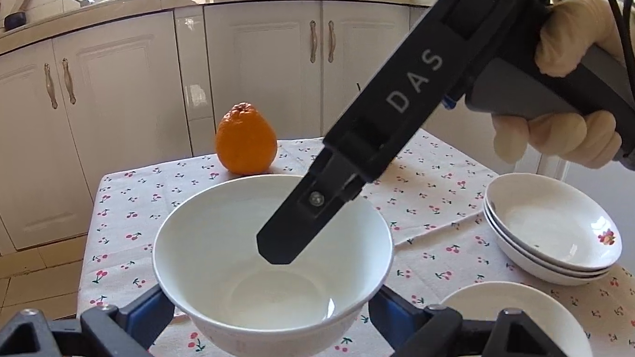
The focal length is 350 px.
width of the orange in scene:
82 millimeters
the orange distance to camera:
434 millimeters
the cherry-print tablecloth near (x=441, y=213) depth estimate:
383 millimeters
